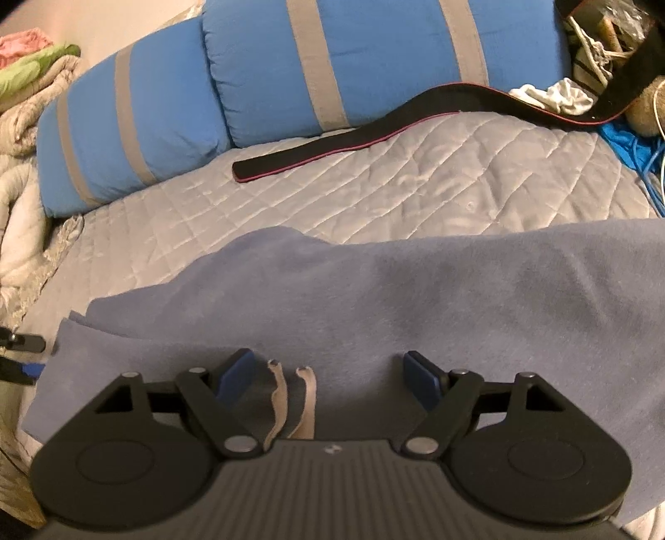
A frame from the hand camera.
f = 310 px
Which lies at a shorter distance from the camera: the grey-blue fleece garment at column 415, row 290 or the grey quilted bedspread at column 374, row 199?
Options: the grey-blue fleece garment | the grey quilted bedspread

the grey-blue fleece garment

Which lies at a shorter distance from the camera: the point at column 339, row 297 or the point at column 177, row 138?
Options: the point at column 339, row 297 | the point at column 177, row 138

the point at column 339, row 297

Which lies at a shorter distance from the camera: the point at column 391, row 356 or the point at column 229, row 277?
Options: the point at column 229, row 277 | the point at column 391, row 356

the point at column 391, row 356

